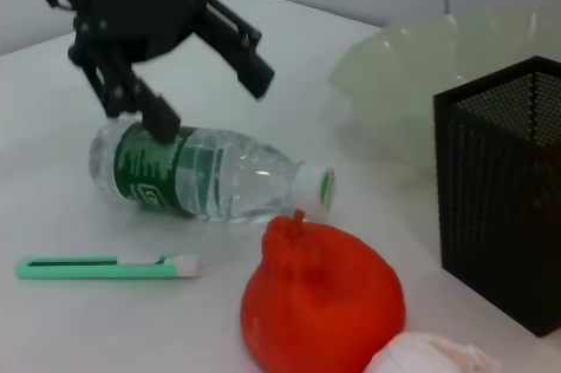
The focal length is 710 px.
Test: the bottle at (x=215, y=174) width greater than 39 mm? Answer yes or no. Yes.
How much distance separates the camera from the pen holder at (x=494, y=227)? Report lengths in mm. 361 mm.
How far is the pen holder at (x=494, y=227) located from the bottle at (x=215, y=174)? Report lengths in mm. 174 mm.
